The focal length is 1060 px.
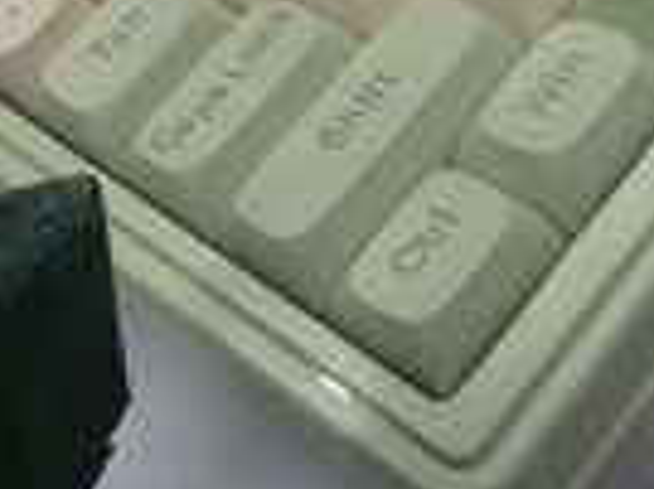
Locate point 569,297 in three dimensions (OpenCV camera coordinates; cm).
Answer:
(2.6, 0.6, 11.1)

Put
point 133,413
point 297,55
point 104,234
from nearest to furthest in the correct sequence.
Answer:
point 104,234 → point 297,55 → point 133,413

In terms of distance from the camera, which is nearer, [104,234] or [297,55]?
[104,234]

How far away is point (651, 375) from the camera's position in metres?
0.119

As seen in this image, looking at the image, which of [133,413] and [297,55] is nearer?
[297,55]

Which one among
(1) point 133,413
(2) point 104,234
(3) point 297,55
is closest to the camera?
(2) point 104,234

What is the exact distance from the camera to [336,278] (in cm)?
12.1

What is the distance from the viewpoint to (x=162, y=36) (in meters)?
0.142

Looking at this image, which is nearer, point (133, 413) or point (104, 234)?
point (104, 234)

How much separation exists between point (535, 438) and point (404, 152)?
0.119ft

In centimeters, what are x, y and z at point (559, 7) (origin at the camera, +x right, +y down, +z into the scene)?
(2.8, -2.9, 12.8)

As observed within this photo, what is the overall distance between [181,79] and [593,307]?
2.51 inches

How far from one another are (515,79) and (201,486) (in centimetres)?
6.8

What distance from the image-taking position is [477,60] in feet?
0.408

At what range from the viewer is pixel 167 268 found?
13.3cm

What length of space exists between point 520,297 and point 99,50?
0.067m

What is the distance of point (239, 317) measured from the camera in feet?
0.414

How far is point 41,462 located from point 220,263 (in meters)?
0.044

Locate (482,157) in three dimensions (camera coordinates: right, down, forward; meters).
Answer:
(0.018, -0.010, 0.119)

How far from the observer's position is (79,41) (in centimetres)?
14.6

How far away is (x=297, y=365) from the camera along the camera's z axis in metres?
0.121

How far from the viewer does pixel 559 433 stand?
0.358 ft
